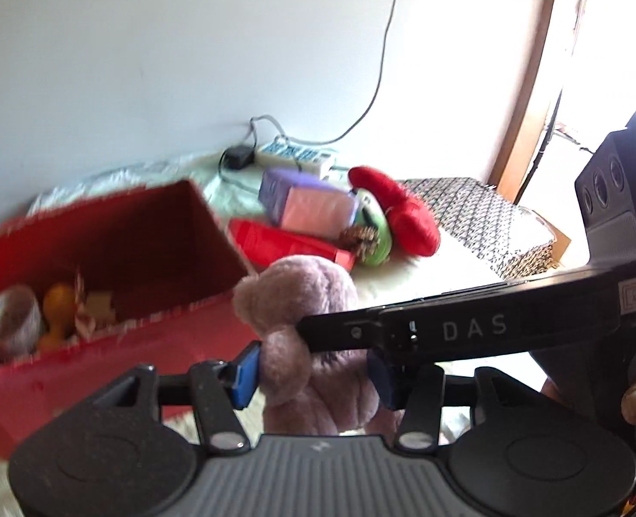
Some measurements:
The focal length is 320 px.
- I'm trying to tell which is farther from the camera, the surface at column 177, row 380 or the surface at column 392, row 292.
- The surface at column 392, row 292 sits farther back.
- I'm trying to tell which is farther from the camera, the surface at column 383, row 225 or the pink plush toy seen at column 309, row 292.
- The surface at column 383, row 225 sits farther back.
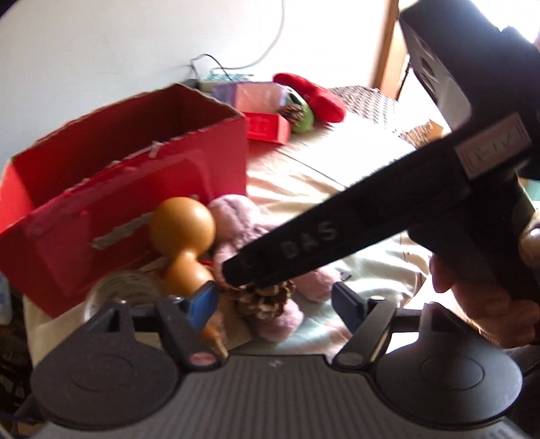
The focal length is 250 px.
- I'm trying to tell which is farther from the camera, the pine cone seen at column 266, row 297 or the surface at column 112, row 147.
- The surface at column 112, row 147 sits farther back.
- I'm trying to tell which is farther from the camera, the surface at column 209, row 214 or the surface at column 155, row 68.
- The surface at column 155, row 68 sits farther back.
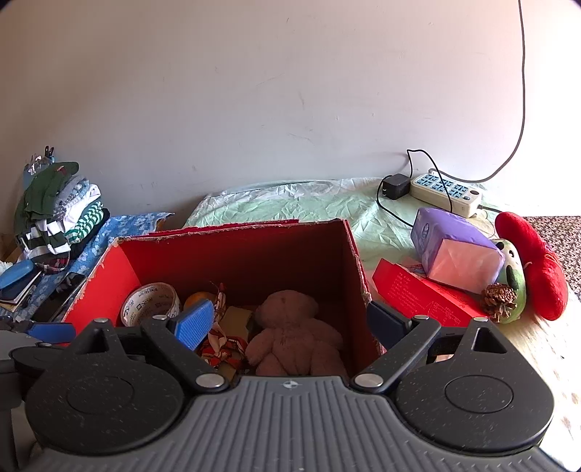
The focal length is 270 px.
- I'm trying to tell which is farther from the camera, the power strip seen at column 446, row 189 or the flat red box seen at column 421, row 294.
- The power strip sits farther back.
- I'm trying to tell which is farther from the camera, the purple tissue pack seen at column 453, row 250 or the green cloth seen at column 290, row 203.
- The green cloth sits farther back.
